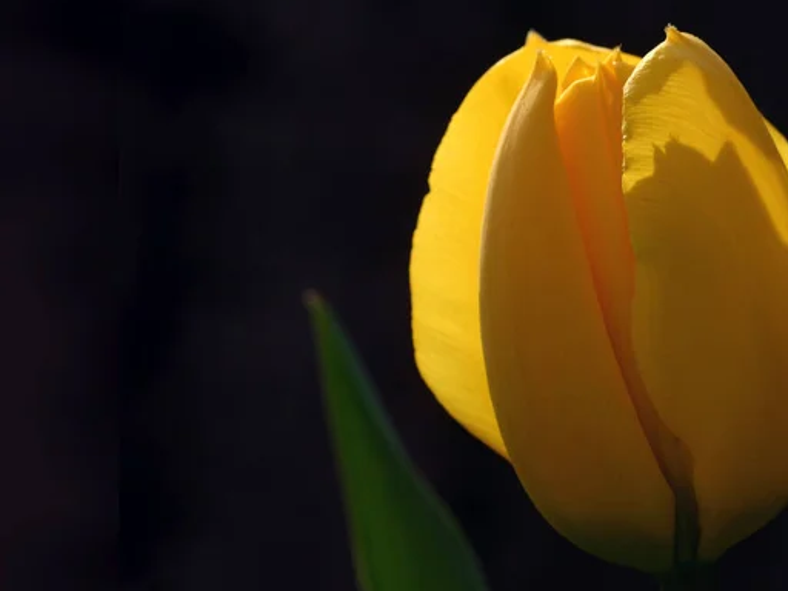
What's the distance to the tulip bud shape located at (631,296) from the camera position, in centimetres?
24.3

